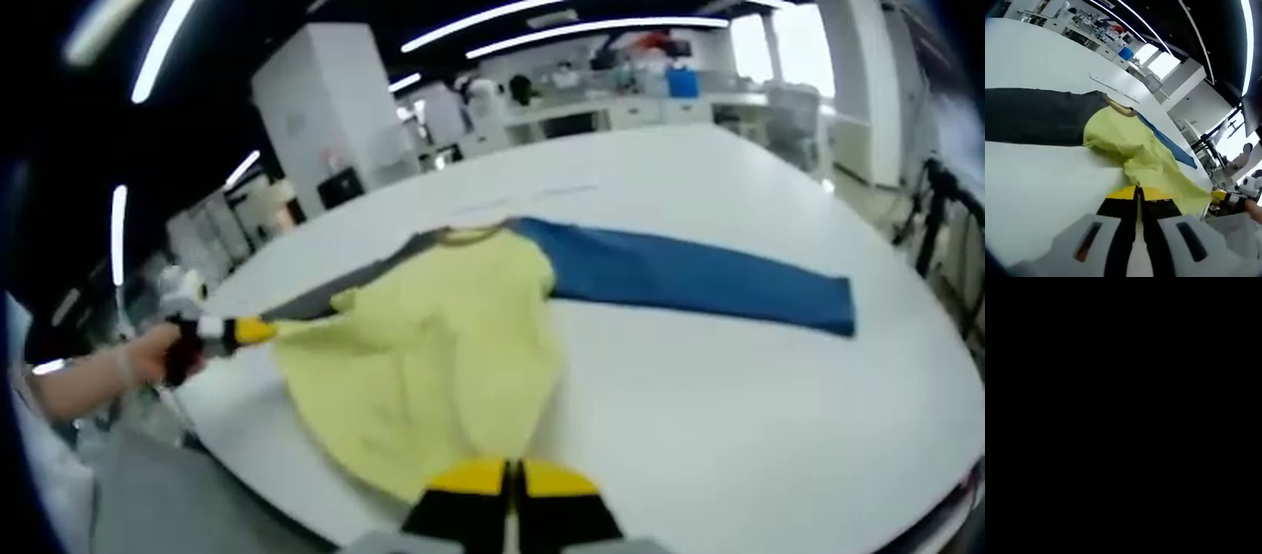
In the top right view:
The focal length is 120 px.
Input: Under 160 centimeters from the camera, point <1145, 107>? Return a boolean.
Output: true
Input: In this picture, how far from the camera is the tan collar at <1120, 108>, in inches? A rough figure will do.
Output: about 15 inches
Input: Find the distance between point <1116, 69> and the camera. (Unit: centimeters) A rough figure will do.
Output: about 82 centimeters
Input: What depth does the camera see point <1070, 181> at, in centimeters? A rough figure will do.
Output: about 14 centimeters
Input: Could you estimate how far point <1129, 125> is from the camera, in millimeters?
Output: about 352 millimeters
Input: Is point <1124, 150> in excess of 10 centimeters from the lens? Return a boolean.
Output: true
